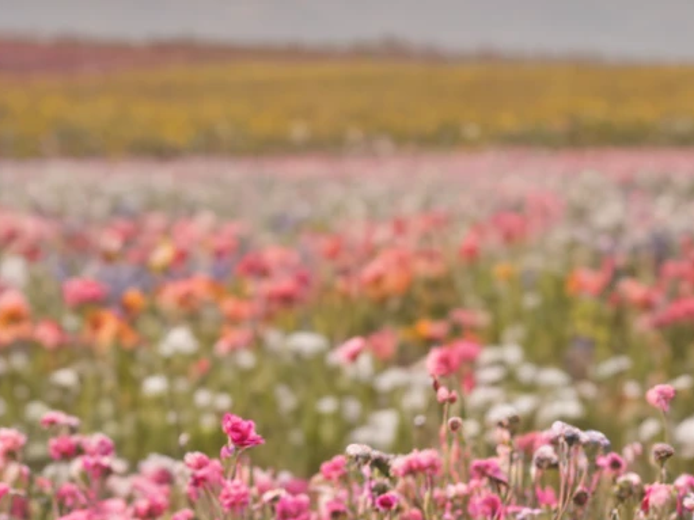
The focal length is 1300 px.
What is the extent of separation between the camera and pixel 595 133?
27.6 metres

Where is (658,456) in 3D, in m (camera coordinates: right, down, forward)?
(0.62, 0.40, 2.55)

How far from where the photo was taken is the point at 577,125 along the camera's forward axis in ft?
94.2

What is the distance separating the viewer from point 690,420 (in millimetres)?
5701

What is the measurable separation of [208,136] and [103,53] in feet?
97.5

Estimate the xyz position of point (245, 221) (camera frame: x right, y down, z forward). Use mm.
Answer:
(-874, -328, 11357)

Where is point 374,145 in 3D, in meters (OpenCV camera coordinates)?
(0.55, -2.23, 25.50)

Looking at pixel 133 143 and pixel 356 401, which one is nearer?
pixel 356 401

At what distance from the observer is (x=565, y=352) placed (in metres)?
7.27

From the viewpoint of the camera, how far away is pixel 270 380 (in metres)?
6.57

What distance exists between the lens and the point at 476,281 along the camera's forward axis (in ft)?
27.6

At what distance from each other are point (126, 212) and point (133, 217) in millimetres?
364

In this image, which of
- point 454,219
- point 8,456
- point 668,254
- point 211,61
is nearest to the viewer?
point 8,456

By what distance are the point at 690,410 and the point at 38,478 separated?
3.49 meters

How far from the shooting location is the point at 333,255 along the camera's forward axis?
7571mm

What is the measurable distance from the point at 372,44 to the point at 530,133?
4948 cm

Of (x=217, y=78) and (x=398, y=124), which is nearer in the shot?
(x=398, y=124)

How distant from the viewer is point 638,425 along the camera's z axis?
5995 mm

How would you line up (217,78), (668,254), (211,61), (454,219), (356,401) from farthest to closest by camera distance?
(211,61)
(217,78)
(454,219)
(668,254)
(356,401)

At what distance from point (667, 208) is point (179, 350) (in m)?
5.98

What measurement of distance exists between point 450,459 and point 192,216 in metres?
9.23

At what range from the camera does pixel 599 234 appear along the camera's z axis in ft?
32.2

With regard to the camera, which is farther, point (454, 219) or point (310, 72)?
point (310, 72)
